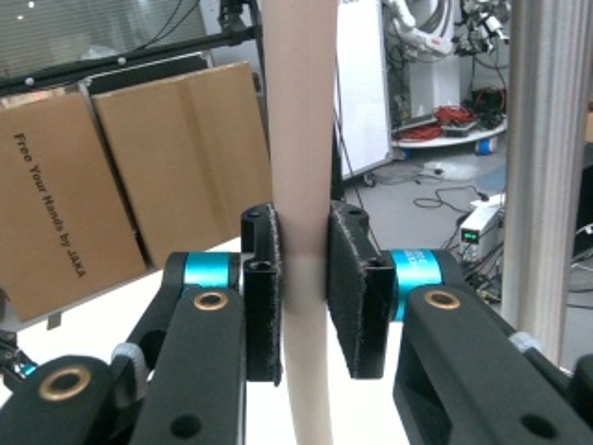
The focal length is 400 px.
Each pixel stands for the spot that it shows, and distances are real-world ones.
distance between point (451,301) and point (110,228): 2048 mm.
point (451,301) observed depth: 70 mm.
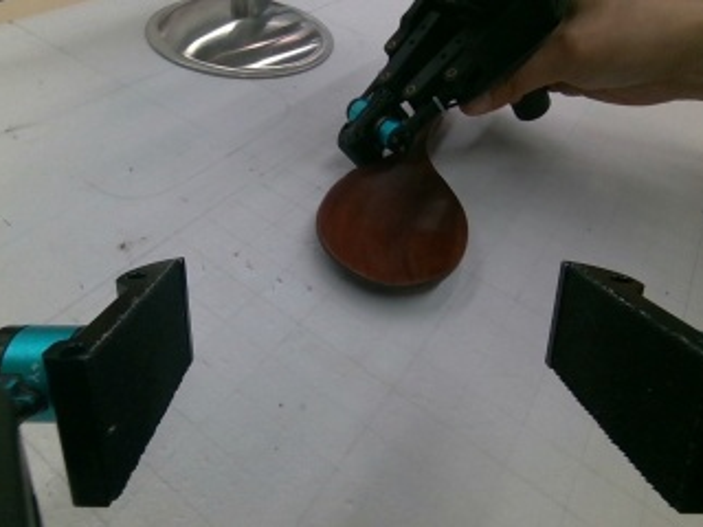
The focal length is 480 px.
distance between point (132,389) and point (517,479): 150 mm.
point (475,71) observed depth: 247 mm.
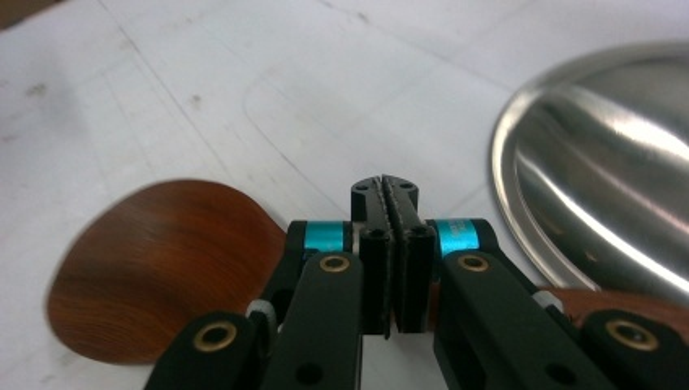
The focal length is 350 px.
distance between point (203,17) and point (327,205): 230 mm.
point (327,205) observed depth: 147 mm.
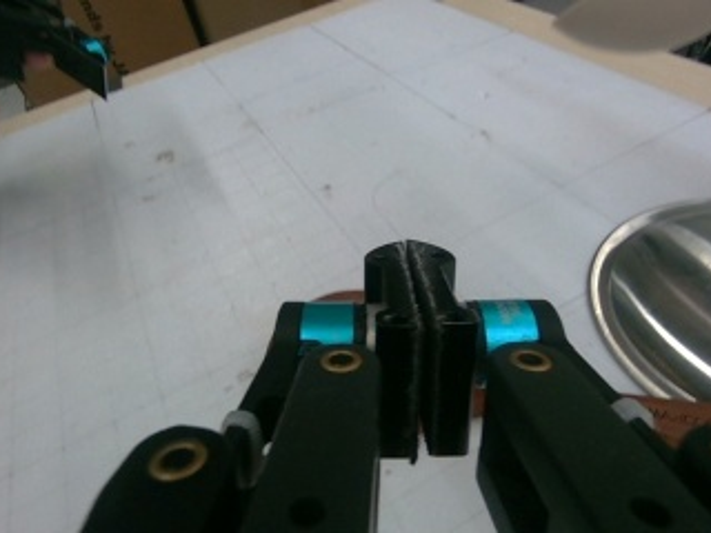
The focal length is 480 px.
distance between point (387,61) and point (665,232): 299 mm.
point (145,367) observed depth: 248 mm.
